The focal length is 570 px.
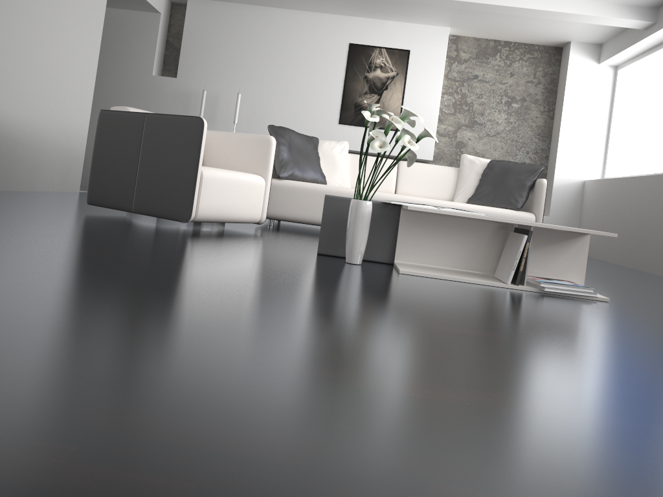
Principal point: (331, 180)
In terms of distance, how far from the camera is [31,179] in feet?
15.9

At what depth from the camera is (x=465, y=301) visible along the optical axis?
209 cm

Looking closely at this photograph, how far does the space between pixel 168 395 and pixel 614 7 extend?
5.87m

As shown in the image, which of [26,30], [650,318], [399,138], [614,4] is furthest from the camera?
[614,4]

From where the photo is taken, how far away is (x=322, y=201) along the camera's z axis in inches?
176

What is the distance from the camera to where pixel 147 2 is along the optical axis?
22.0 feet

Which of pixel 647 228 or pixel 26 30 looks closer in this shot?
pixel 26 30

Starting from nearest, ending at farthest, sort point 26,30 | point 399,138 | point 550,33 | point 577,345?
point 577,345 → point 399,138 → point 26,30 → point 550,33

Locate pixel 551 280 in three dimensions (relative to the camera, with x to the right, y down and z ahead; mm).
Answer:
(1056, 483, 2739)

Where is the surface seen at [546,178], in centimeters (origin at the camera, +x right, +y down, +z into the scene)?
(266, -2, 705)

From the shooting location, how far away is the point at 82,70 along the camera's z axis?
5.43 metres

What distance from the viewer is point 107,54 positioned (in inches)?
282

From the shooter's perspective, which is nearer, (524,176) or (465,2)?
(524,176)

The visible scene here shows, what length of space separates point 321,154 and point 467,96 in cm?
290

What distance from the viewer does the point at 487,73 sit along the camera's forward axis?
7.14 m

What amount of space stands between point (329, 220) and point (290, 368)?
1928mm

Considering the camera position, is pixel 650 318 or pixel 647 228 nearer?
pixel 650 318

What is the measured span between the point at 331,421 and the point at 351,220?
1932 mm

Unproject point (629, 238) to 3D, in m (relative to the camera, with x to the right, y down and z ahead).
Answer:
(2.84, 0.56, 5.44)

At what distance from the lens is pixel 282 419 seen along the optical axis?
0.81 m

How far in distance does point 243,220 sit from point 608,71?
17.1 feet

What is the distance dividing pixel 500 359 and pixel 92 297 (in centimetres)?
98

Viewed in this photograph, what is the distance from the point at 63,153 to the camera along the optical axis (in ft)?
17.4
